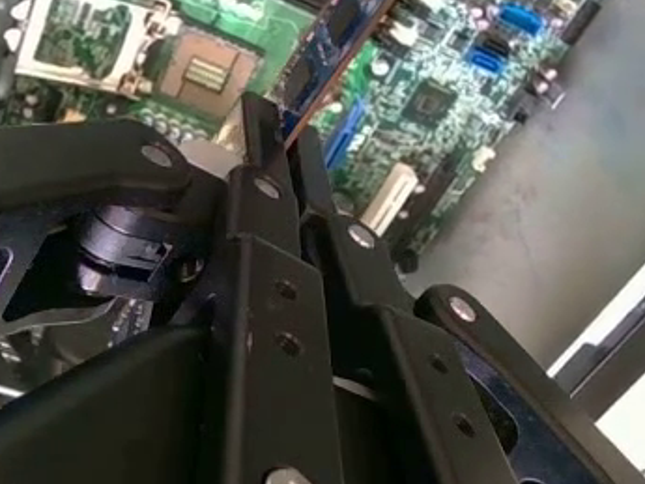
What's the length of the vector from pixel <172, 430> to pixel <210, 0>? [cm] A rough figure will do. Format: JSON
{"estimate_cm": 30}
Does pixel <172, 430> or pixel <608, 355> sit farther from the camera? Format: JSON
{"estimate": "pixel <608, 355>"}
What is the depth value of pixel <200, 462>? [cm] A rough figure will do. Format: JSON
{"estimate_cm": 7}
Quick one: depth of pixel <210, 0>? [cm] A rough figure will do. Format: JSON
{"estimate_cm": 34}
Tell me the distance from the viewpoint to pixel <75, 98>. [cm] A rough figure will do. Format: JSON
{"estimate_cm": 36}
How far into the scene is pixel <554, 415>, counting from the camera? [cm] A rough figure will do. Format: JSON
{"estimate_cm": 11}
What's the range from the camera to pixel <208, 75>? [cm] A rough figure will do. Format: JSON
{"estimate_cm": 36}
